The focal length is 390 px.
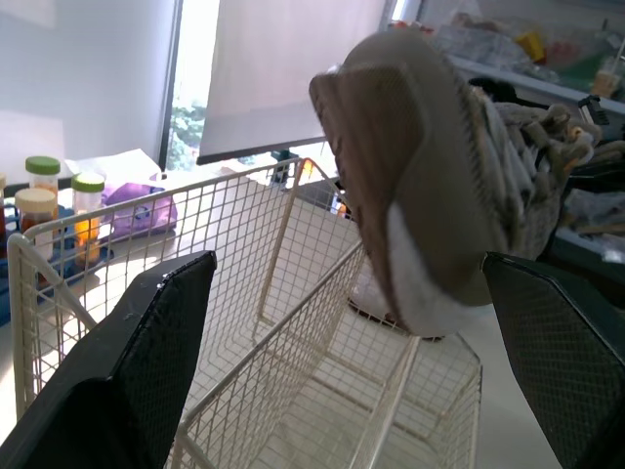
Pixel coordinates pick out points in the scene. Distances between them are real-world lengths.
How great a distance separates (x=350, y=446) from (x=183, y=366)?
13.15 inches

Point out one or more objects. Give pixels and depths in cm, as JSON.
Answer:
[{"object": "basket", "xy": [294, 392], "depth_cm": 38.7}]

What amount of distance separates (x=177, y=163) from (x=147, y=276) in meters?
1.08

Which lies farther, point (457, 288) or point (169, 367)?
point (457, 288)

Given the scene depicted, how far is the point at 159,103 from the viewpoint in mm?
964

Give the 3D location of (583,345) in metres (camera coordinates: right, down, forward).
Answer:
(0.045, 0.019, 0.064)

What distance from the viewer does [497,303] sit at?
3.79 inches

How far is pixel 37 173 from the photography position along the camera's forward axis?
1.488ft

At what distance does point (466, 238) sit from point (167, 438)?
8.9cm

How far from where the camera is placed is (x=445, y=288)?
115 mm

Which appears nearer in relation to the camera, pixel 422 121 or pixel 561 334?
pixel 561 334

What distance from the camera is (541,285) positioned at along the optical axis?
0.251 ft

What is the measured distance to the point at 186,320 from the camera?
0.08 metres

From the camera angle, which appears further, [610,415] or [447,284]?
[447,284]

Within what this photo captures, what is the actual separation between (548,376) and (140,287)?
0.08m

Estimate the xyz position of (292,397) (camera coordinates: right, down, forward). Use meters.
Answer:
(-0.022, 0.164, 0.383)

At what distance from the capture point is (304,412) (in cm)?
37.6

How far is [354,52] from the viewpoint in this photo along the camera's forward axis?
4.37 inches
